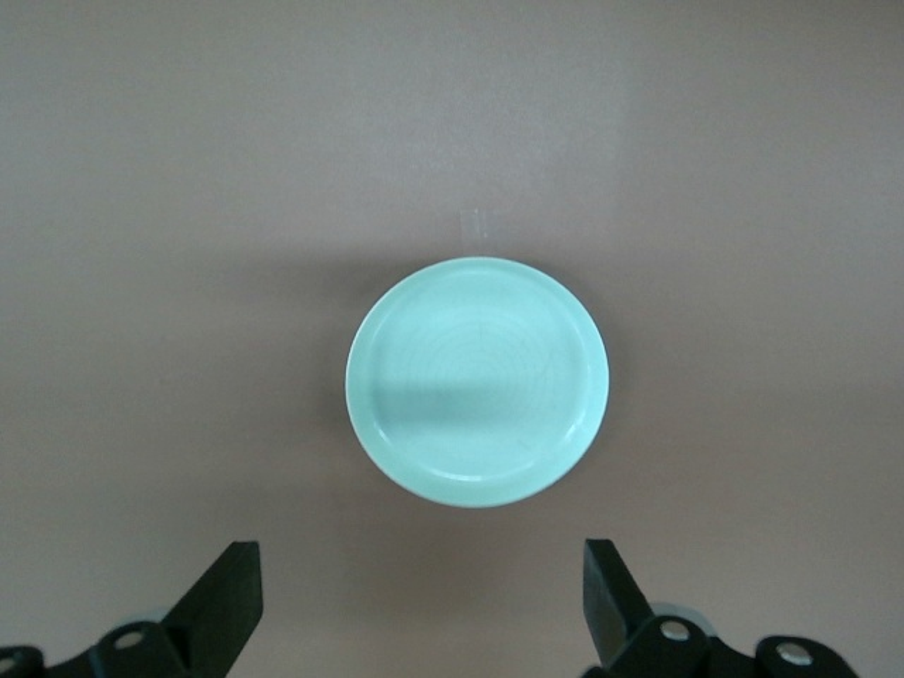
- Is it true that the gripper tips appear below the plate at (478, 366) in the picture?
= yes
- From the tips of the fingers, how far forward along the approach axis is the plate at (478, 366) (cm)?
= 23.5
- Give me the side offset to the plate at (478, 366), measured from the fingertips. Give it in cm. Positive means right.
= +2.6
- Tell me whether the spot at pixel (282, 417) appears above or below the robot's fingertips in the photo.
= above
